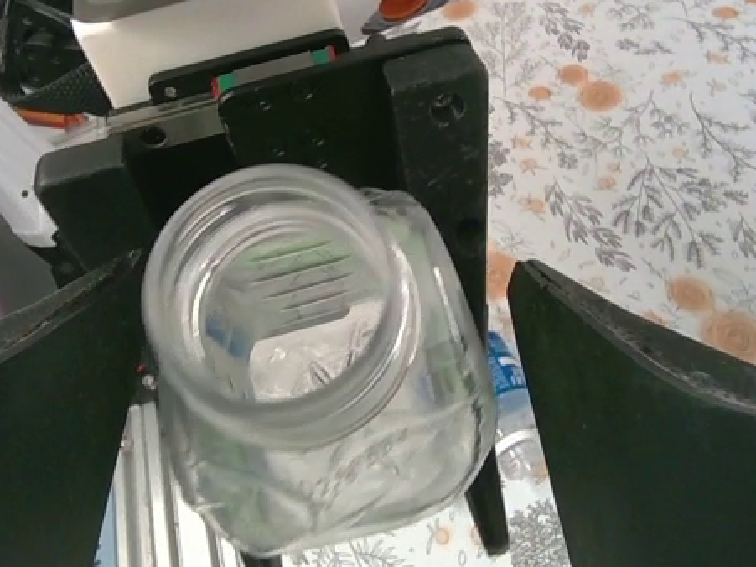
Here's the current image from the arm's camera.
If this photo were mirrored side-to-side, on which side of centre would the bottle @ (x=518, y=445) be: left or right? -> left
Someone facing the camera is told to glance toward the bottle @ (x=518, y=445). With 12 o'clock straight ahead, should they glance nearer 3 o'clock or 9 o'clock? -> 9 o'clock
